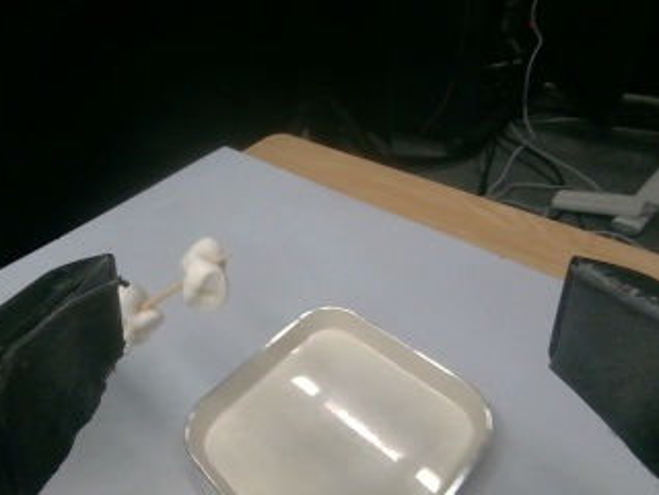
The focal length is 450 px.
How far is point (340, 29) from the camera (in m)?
1.422
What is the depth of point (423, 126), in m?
1.577
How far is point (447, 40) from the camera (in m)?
1.355
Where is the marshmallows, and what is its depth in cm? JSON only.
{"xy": [206, 275], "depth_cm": 17.3}
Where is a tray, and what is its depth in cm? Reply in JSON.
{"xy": [194, 427], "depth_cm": 28.9}
